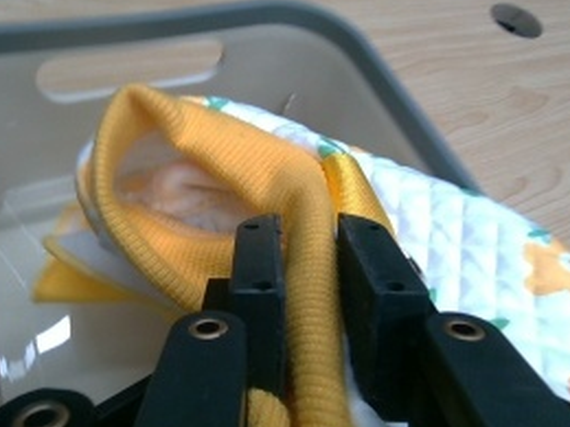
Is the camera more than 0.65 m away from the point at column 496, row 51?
nope

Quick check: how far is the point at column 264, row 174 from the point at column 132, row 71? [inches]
Around 5 in.

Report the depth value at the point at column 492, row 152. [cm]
33 cm.

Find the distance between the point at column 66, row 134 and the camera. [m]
Depth: 0.22 m.

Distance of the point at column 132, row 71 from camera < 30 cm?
yep

